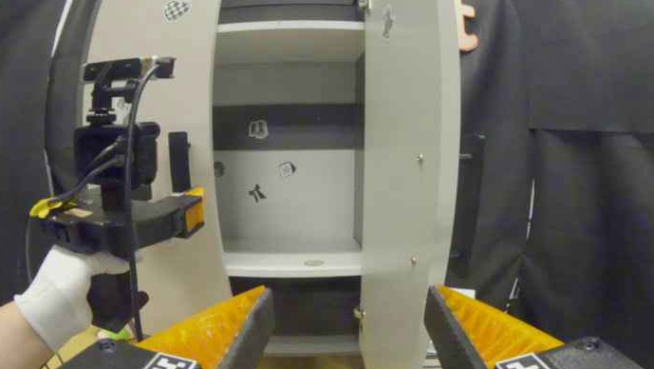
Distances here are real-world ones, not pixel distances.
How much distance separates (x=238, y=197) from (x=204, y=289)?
1.183 ft

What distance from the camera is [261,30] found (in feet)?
1.37

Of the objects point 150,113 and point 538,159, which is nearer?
point 150,113

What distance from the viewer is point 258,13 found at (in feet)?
2.07

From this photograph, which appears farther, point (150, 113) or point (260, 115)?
point (260, 115)

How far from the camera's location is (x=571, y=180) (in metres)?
0.82

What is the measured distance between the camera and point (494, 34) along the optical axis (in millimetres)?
902

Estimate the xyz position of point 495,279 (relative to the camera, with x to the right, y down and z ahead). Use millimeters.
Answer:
(694, 456, 1076)

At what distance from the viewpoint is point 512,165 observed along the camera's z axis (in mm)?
991

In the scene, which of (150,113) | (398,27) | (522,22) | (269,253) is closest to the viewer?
(398,27)

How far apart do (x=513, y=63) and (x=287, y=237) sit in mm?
1082

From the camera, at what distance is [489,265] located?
1.06 m

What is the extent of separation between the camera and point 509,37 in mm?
909

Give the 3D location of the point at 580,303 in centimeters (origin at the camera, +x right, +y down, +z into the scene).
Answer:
(93.3, 52.2, 75.5)

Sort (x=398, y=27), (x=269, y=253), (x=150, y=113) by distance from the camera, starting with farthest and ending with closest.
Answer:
(x=269, y=253) > (x=150, y=113) > (x=398, y=27)

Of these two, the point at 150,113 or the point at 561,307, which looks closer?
the point at 150,113

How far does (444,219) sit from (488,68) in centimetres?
102.0

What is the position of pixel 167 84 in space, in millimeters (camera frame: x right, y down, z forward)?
(-244, -168, 392)

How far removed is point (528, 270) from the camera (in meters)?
1.03

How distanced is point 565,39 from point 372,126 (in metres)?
0.97

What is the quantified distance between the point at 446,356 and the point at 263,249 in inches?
24.44

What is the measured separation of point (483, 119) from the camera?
0.96 m

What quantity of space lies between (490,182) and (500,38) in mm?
651
